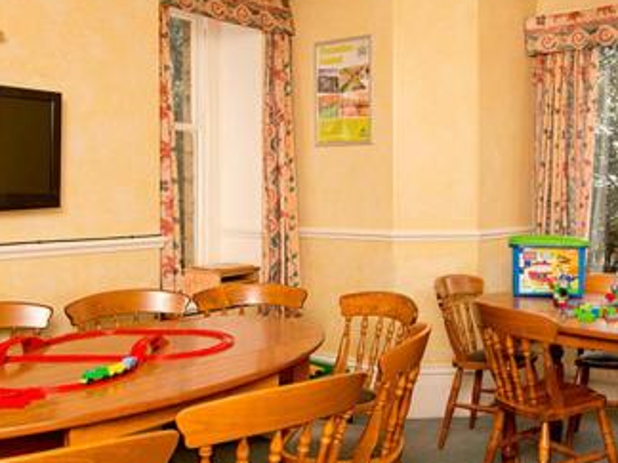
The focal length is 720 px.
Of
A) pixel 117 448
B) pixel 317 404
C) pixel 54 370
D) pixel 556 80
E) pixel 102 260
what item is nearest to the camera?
pixel 117 448

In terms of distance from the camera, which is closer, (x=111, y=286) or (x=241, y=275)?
(x=111, y=286)

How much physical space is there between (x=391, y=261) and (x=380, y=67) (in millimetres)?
1214

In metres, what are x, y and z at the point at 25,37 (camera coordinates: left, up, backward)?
(1.31, 0.92, -3.61)

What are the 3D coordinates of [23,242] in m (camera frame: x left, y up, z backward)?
(1.32, -0.05, -3.64)

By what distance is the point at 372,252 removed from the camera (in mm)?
4578

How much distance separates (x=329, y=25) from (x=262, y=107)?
0.69 m

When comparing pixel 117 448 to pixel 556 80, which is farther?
pixel 556 80

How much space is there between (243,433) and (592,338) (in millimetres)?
1676

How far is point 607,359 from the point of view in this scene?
3737 mm

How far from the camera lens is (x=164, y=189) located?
4232 mm

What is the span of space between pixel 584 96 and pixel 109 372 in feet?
11.7

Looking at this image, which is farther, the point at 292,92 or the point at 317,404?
the point at 292,92

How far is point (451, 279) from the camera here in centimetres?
405

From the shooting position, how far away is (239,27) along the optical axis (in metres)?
5.04

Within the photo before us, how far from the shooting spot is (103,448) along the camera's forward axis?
53.0 inches

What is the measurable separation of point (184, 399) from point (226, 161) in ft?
10.7

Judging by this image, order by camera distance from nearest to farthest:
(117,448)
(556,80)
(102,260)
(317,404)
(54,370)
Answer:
(117,448) → (317,404) → (54,370) → (102,260) → (556,80)

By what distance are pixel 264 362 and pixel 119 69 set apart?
7.15 ft

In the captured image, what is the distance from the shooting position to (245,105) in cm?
505

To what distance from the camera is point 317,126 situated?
4820mm

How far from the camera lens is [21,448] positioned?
1957 millimetres

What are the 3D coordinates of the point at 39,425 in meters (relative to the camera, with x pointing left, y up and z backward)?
(0.63, -0.46, -1.84)
